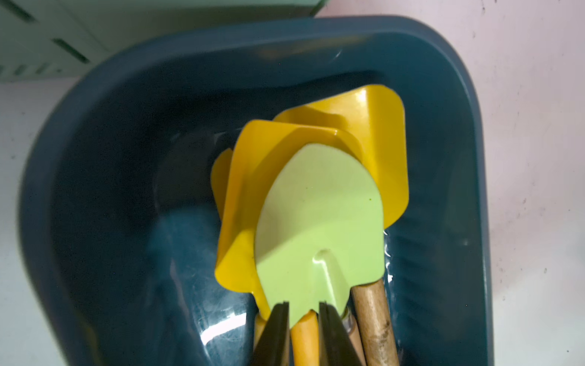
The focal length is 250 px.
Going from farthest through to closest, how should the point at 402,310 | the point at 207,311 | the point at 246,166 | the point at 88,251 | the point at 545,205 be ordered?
the point at 545,205 → the point at 402,310 → the point at 207,311 → the point at 246,166 → the point at 88,251

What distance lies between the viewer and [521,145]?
232 millimetres

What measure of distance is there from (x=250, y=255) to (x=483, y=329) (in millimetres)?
134

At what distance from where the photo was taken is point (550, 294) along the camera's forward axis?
0.947 feet

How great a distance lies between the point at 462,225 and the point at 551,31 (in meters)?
0.244

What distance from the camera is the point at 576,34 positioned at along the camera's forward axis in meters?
0.242

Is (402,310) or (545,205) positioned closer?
(402,310)

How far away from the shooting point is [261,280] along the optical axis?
11.8 centimetres

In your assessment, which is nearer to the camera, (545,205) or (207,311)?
(207,311)

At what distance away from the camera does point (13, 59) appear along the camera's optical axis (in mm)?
84

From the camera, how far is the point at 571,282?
30.3 centimetres

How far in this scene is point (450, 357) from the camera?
0.528 ft

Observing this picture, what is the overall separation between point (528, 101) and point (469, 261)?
7.76 inches

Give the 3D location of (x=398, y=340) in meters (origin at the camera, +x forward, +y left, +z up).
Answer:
(0.198, -0.084, -0.117)

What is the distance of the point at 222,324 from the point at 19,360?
0.087 meters

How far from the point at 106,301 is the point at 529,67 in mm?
340

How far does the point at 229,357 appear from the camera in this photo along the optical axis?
0.495 feet

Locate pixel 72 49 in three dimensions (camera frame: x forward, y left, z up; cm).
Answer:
(8.5, 7.3, 4.2)

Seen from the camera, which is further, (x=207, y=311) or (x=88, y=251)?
(x=207, y=311)

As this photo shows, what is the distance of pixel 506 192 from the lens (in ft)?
0.764

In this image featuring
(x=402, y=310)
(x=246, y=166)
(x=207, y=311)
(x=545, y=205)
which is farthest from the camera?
(x=545, y=205)

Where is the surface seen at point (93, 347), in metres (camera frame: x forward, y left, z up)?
(0.069, 0.053, -0.041)
